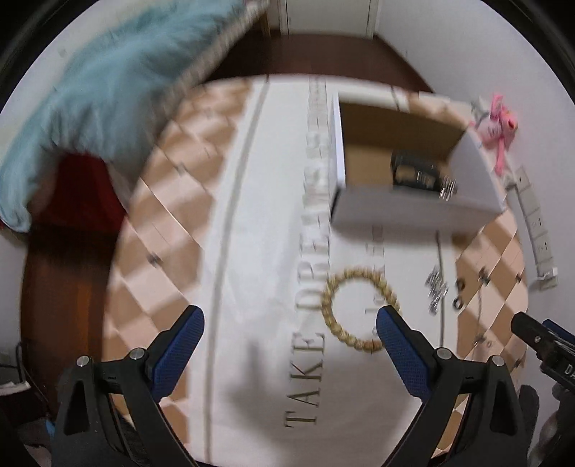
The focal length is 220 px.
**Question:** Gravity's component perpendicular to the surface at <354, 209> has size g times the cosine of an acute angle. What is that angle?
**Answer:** 87 degrees

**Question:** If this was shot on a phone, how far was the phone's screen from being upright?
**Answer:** 68 degrees

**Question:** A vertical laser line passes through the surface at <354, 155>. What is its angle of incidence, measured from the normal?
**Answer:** 2 degrees

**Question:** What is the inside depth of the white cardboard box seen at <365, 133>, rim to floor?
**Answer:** 72 millimeters

